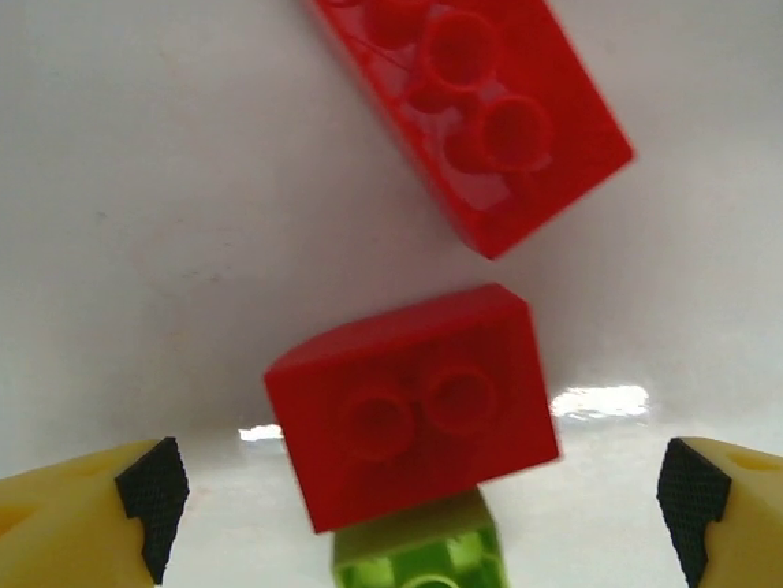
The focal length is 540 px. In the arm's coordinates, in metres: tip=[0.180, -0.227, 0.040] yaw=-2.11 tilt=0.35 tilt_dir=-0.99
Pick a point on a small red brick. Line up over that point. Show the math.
Small red brick: pixel (411, 402)
Going straight down, the gripper lands at: (414, 452)
Offset right in the picture: about -0.001 m
Offset up in the picture: about 0.009 m
Picture right, in the arm's axes = (cos(yaw), sin(yaw)) = (cos(-2.11), sin(-2.11)) = (-0.513, -0.858)
Picture up, in the arm's axes = (-sin(yaw), cos(yaw)) = (0.858, -0.513)
Move = offset right * picture right + offset up * picture up = -0.001 * (-0.513, -0.858) + 0.009 * (0.858, -0.513) = (0.008, -0.004) m
Target = tip + move = (0.180, -0.227) + (0.008, -0.004) = (0.188, -0.231) m
Distance to move = sqrt(0.008^2 + (-0.004)^2) = 0.009 m
Lined up before moving (within 0.02 m)? 0.009 < 0.02, so yes
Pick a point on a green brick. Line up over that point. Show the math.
Green brick: pixel (416, 559)
Going straight down, the gripper lands at: (414, 452)
Offset right in the picture: about 0.000 m
Offset up in the picture: about -0.024 m
Picture right, in the arm's axes = (cos(yaw), sin(yaw)) = (cos(-2.11), sin(-2.11)) = (-0.513, -0.858)
Picture up, in the arm's axes = (-sin(yaw), cos(yaw)) = (0.858, -0.513)
Move = offset right * picture right + offset up * picture up = 0.000 * (-0.513, -0.858) + (-0.024) * (0.858, -0.513) = (-0.021, 0.012) m
Target = tip + move = (0.180, -0.227) + (-0.021, 0.012) = (0.159, -0.215) m
Distance to move = sqrt((-0.021)^2 + 0.012^2) = 0.024 m
Lined up before moving (within 0.02 m)? 0.024 >= 0.02, so no
